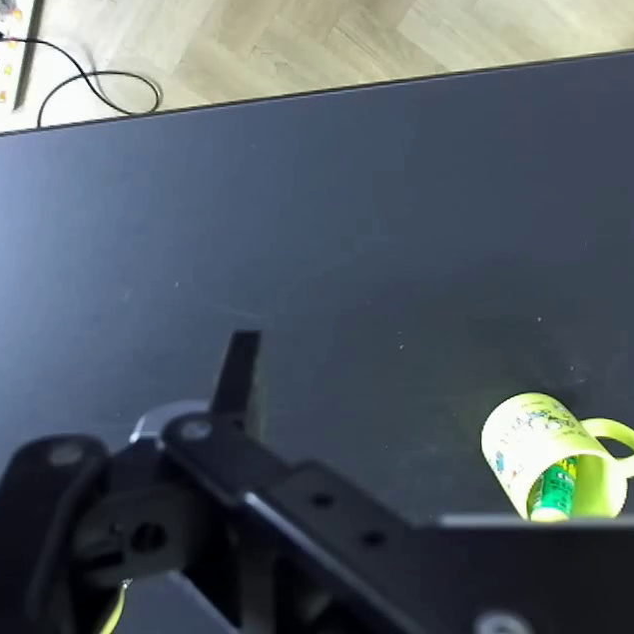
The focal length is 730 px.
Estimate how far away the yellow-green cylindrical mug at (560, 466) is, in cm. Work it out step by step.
Real size ≈ 12.2 cm
Edge pixels: (481, 436), (626, 491)
Apparent size = √((626 - 481)² + (491 - 436)²) = 155 px
Distance from the camera = focal length · real size / apparent size = 730 · 12.2 / 155 = 57.5 cm
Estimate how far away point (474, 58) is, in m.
1.32
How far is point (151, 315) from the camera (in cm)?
57.4
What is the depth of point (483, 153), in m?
0.57
